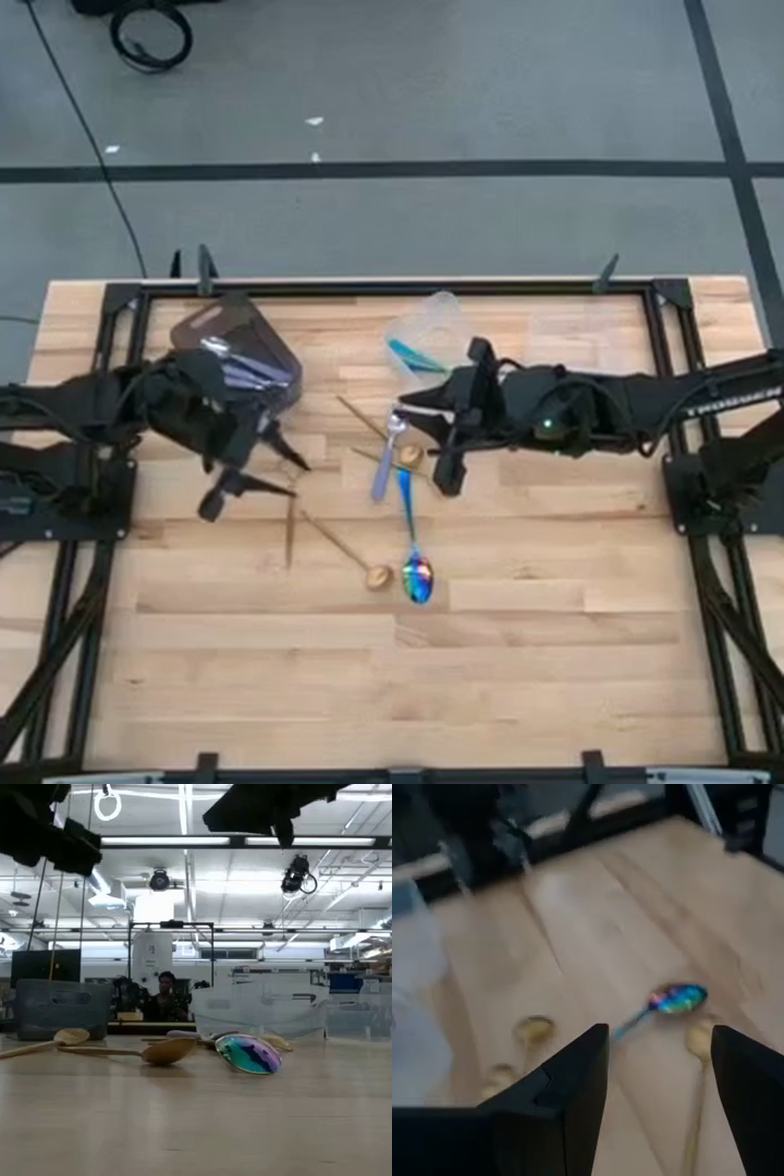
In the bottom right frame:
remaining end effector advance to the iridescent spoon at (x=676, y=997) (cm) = 23.0
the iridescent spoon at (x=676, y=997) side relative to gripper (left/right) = right
